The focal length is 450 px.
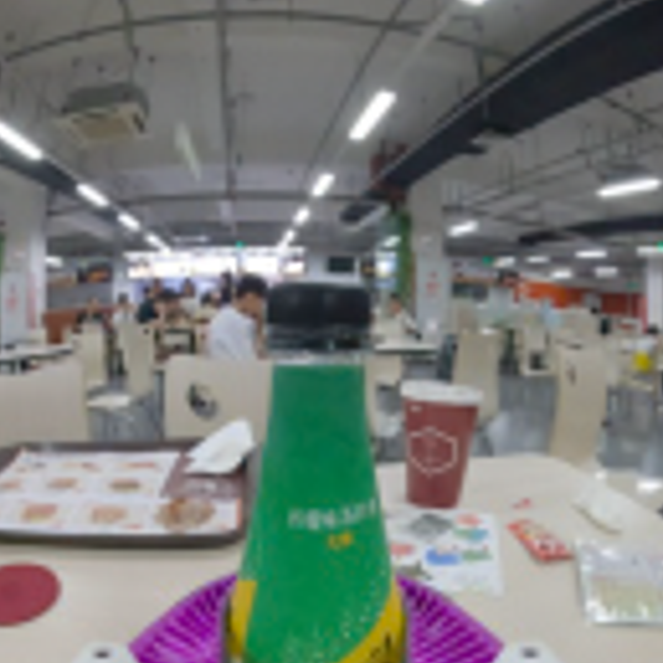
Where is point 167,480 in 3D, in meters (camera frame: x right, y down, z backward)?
(-0.195, 0.170, -0.484)

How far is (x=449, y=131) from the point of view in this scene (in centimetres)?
390.7

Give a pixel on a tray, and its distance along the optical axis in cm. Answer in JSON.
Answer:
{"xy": [84, 495], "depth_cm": 41.9}

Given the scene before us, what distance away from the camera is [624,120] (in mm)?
3439

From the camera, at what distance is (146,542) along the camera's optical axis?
339 millimetres

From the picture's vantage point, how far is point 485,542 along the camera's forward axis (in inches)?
14.33

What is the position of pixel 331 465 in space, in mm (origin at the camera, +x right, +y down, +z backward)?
(0, 29, -95)

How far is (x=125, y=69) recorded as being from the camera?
3335mm

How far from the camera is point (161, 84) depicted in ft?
12.290

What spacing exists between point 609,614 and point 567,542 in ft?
0.402

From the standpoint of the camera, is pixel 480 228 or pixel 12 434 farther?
pixel 480 228

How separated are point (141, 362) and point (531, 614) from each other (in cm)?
263.0

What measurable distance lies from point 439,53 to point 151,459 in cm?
398.5

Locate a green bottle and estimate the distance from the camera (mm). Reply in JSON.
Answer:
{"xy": [316, 552], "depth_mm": 90}

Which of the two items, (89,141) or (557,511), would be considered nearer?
(557,511)

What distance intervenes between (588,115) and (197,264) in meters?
5.890

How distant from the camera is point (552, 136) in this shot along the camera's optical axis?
423.8 centimetres

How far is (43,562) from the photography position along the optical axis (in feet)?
0.960

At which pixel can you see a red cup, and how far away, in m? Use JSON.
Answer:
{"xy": [439, 444], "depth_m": 0.427}

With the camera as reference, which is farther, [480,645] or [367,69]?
[367,69]
